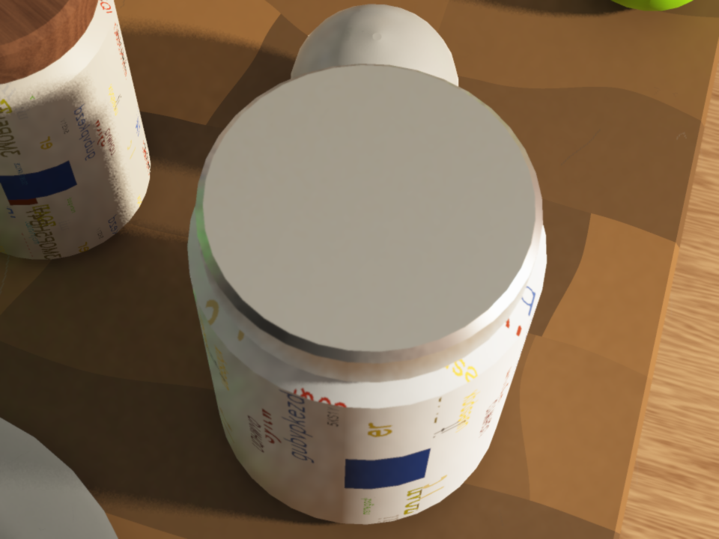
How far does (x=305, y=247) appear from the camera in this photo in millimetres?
290

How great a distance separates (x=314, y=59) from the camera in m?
0.40

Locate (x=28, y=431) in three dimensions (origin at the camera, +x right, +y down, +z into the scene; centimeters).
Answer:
(-10.4, 5.1, 39.4)

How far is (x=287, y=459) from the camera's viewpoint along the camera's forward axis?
33.9cm

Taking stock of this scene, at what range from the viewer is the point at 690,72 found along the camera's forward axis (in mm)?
465

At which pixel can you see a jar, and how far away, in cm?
[365,286], 28.5 cm

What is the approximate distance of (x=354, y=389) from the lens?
29.2 cm

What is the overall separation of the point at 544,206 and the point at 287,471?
0.14 metres

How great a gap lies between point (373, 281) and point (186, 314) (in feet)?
0.47

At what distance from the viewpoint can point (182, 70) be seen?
1.511 feet

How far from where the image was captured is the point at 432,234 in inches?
11.50

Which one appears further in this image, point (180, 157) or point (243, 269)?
point (180, 157)

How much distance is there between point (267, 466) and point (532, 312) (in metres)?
0.10

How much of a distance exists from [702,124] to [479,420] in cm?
17.8

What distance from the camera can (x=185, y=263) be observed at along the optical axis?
423 millimetres

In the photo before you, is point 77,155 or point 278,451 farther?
point 77,155

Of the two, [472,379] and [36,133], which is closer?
[472,379]

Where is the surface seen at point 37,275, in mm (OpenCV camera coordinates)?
(-108, 2, 420)
